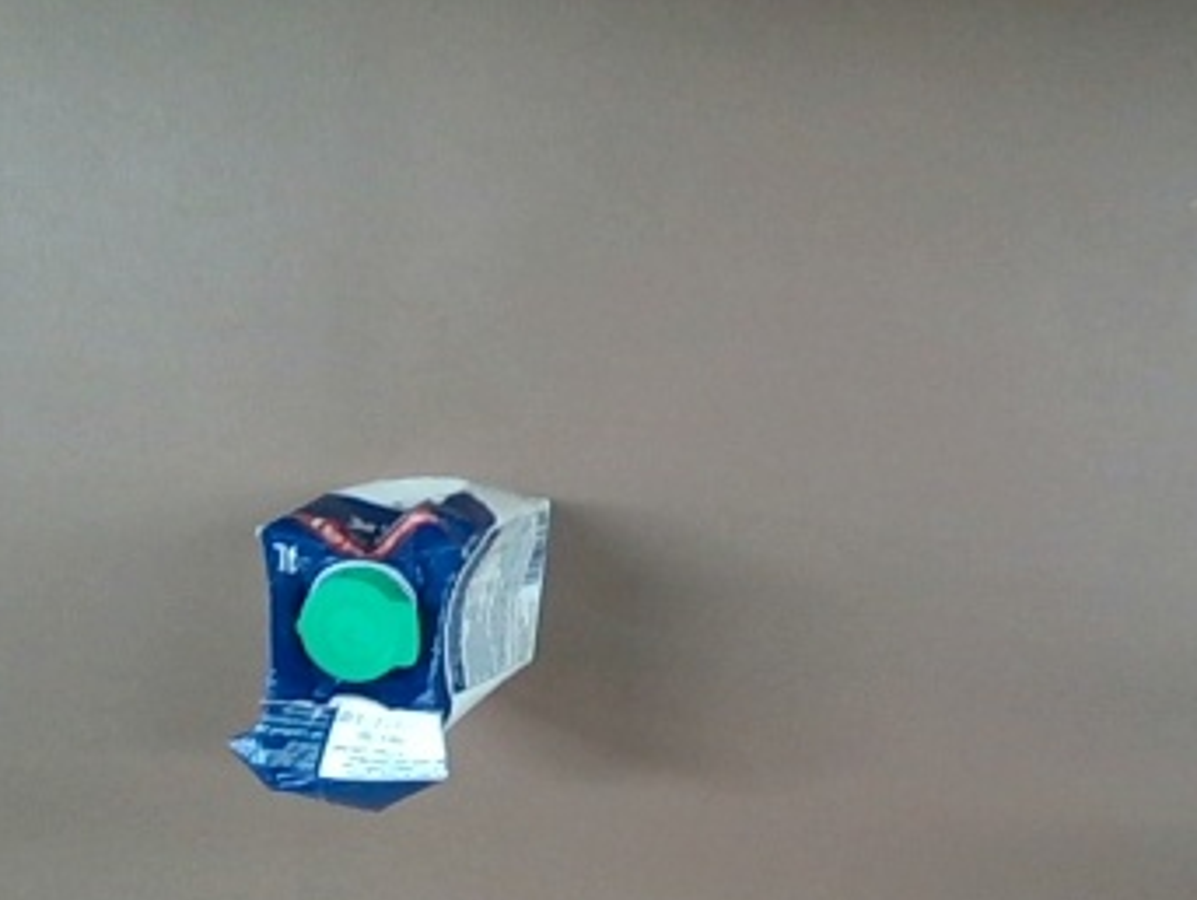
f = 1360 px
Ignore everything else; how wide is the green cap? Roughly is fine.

Best guess: 3 cm.

